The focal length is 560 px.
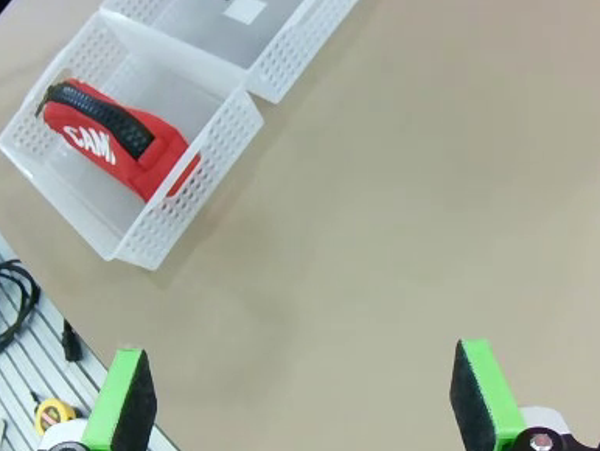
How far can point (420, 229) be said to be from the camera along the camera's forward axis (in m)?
0.474

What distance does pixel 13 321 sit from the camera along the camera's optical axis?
80.6cm

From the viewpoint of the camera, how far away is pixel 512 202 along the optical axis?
1.479 ft

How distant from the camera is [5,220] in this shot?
0.686m

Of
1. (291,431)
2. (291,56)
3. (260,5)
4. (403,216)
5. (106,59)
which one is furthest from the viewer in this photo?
(106,59)

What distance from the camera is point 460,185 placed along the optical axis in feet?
1.556

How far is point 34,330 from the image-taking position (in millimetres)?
783

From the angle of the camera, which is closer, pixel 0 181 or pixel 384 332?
pixel 384 332

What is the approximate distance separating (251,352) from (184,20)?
1.434 ft

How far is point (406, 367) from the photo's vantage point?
1.432 feet

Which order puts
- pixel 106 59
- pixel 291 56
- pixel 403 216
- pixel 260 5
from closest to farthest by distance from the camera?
pixel 403 216 → pixel 291 56 → pixel 260 5 → pixel 106 59

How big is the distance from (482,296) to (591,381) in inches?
4.41

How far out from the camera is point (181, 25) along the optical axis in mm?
688

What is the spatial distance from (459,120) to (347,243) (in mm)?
152

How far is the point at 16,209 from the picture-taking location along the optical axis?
685mm

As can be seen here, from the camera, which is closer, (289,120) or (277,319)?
(277,319)

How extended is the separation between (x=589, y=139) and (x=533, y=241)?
0.353 ft

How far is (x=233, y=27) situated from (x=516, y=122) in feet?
1.167

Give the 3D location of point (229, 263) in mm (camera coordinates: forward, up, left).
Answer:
(533, -36, 67)

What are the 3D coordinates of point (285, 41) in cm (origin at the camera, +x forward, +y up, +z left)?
(52.9, 17.8, 1.4)

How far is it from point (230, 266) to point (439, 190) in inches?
8.06

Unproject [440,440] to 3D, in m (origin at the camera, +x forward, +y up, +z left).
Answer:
(0.404, -0.166, -0.108)

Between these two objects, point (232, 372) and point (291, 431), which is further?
point (232, 372)
